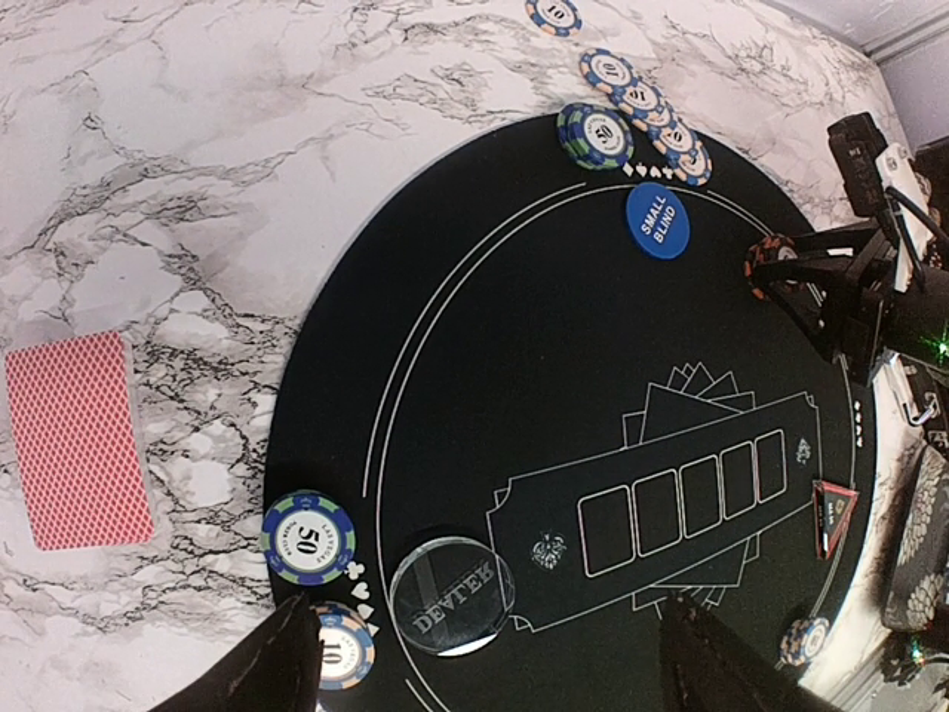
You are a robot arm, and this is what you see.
[request] Please state the horizontal and vertical adjustment that aligns the gripper's axis with the red-backed card.
[reply] 17.6 centimetres left and 0.4 centimetres up.
[request] right of the claw: the red-edged triangle? True or false?
[reply] True
[request] In the direction the gripper is pointing, how far off is the red-backed card?
[reply] 7.6 centimetres ahead.
[request] What advance is still needed to bring the fingertips level with the red-edged triangle?
[reply] Approx. 18.5 centimetres.
